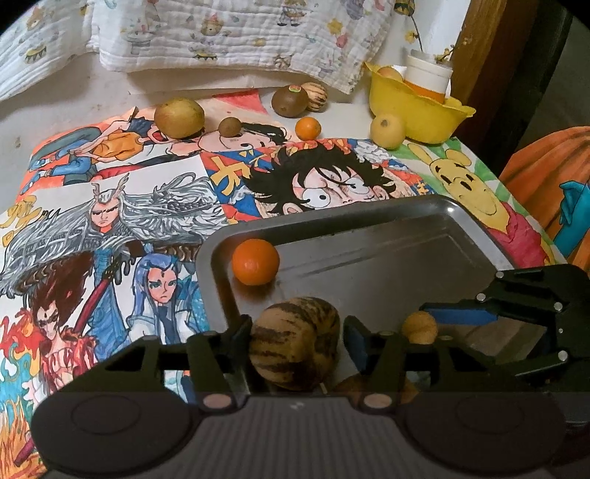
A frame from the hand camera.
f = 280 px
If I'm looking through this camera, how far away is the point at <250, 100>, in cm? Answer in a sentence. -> The range from the camera to the point at <250, 100> is 38.8 cm.
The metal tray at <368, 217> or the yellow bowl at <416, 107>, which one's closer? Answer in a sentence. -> Of the yellow bowl at <416, 107> and the metal tray at <368, 217>, nearest the camera position is the metal tray.
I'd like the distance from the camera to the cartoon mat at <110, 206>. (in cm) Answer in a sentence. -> The range from the camera to the cartoon mat at <110, 206> is 21.0 cm.
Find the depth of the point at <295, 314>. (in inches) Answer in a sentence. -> The z-distance from the camera to the point at <295, 314> is 5.1 in.
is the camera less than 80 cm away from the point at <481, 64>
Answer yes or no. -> yes
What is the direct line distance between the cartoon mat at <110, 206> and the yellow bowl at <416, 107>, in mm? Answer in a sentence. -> The direct distance between the cartoon mat at <110, 206> and the yellow bowl at <416, 107> works out to 436 mm.
